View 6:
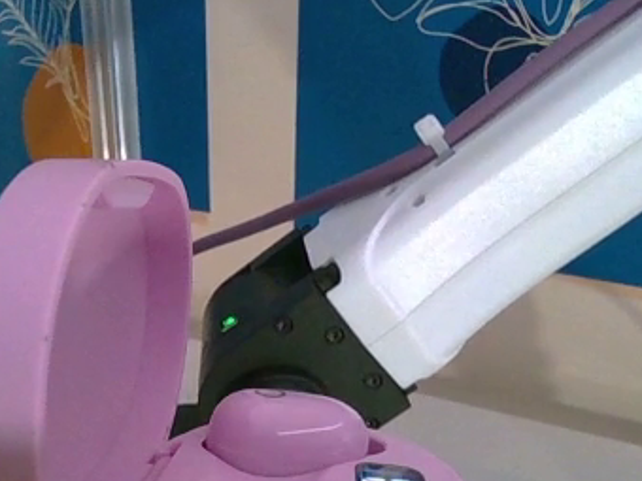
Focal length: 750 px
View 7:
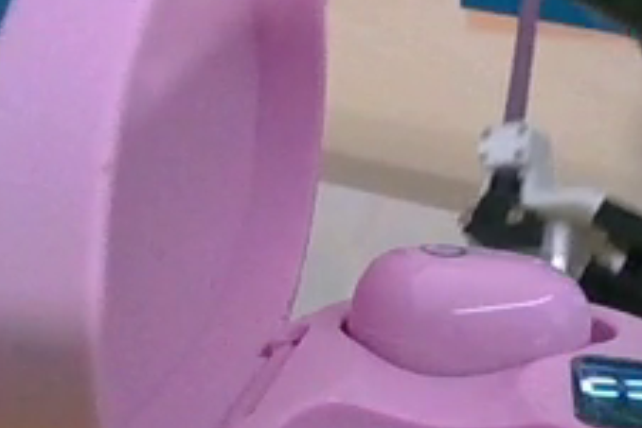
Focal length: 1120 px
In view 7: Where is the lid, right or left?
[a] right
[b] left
[b] left
